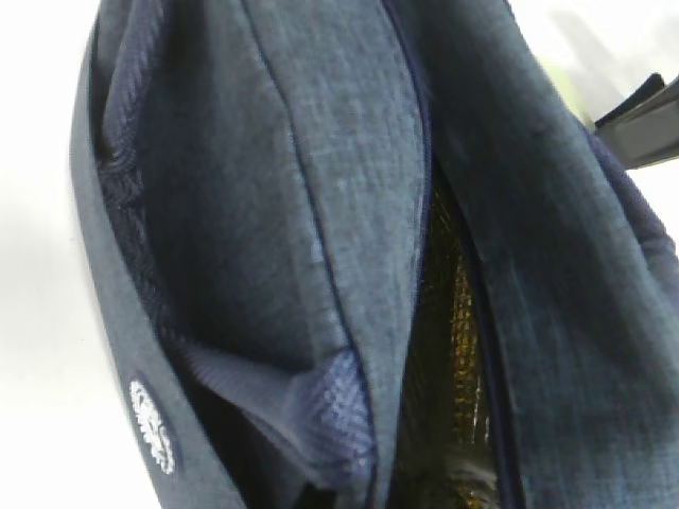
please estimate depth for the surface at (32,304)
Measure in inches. 10.7 inches
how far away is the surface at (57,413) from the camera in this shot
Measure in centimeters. 26.3 centimeters
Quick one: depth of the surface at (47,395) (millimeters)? 264 millimeters
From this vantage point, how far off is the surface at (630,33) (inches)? 17.7 inches
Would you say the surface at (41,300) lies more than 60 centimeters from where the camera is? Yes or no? No
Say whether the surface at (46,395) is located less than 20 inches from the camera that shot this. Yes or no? Yes
